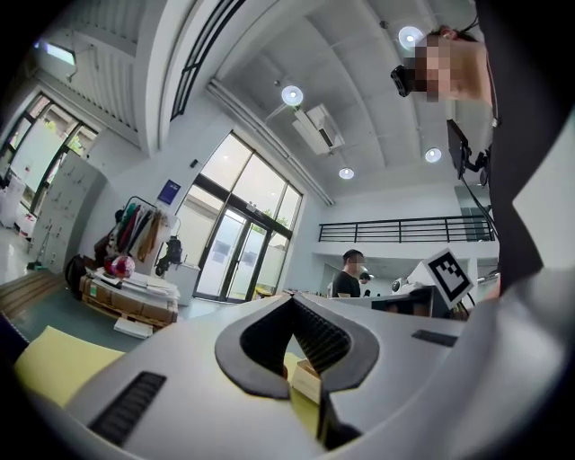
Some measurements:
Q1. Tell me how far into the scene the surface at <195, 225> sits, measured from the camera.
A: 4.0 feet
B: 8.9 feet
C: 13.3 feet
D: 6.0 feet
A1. B

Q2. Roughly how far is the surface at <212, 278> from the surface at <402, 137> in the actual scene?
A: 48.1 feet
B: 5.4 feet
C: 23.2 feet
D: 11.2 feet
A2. C

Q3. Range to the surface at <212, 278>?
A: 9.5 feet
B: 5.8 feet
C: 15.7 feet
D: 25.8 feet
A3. A

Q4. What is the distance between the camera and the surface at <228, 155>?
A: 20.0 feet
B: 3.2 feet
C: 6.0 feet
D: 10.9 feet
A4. D

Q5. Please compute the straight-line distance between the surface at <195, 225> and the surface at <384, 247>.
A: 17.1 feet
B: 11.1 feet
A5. A

